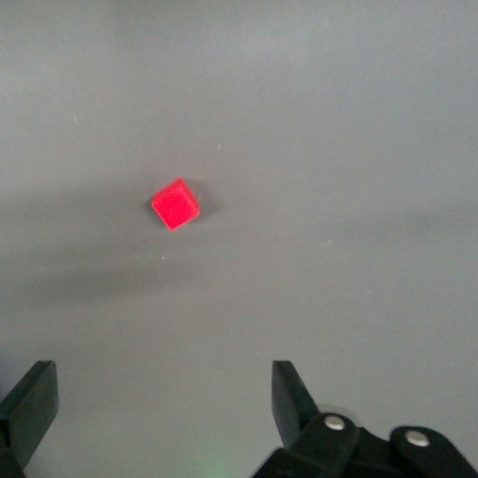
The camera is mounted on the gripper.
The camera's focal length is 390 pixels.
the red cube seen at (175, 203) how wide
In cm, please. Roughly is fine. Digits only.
4

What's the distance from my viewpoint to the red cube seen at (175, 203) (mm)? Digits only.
391

